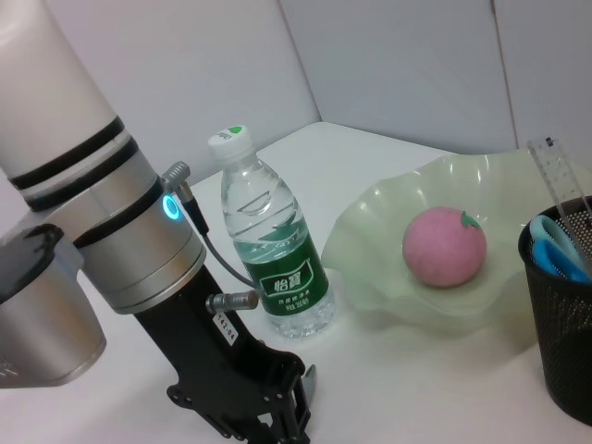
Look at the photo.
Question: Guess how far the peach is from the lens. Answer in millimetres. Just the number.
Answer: 424

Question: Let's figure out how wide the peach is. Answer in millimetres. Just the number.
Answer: 63

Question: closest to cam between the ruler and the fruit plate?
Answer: ruler

